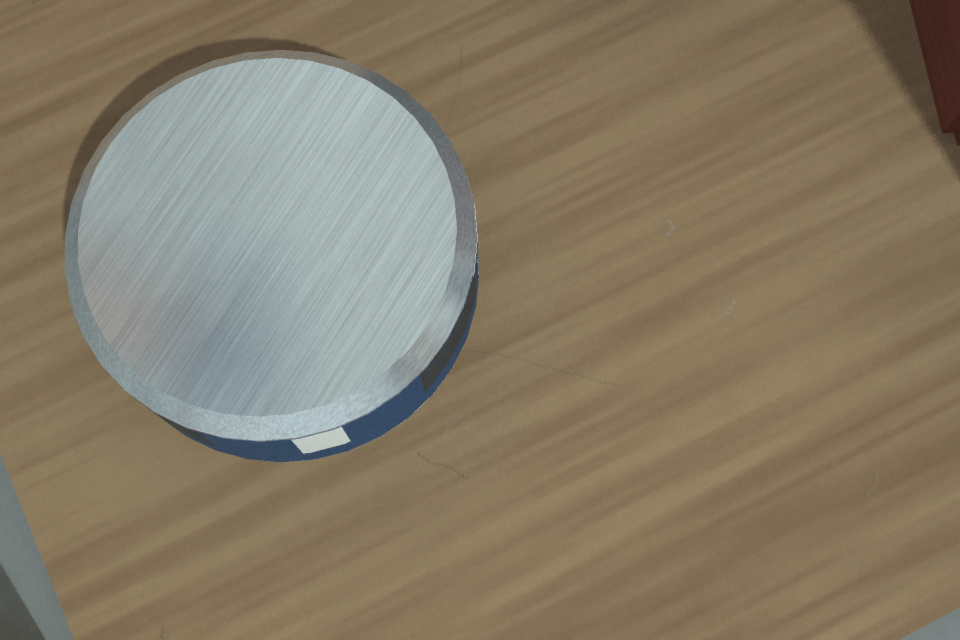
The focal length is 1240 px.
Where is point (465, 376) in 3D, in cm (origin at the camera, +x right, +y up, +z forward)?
(-0.3, -1.3, 27.8)

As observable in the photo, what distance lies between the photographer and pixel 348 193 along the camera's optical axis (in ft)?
0.83

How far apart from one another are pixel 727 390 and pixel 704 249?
0.110 feet

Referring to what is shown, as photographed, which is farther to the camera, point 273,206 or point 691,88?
point 691,88

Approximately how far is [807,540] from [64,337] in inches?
6.75

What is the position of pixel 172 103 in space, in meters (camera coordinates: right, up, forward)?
(-0.064, 0.045, 0.259)

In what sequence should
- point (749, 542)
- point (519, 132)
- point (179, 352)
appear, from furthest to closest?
1. point (519, 132)
2. point (749, 542)
3. point (179, 352)

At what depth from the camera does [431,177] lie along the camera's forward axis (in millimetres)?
253

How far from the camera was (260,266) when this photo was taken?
0.816 ft

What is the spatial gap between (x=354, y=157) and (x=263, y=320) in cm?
3.9

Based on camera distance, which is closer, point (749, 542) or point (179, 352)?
point (179, 352)

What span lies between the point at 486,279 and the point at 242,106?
0.07m

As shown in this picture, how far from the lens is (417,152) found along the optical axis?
0.26 m

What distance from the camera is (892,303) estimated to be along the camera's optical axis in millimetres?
282

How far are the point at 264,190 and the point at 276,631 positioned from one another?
0.09 meters

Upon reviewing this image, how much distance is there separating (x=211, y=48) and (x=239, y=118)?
5.2 cm

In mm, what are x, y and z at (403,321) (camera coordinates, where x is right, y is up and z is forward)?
(-15, 0, 245)

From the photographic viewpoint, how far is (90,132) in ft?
0.97

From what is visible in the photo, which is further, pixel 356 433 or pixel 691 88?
pixel 691 88

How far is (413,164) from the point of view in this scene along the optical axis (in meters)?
0.25

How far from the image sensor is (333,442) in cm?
25.6

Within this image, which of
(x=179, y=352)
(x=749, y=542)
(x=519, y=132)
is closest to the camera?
(x=179, y=352)

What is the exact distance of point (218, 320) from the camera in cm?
24.6
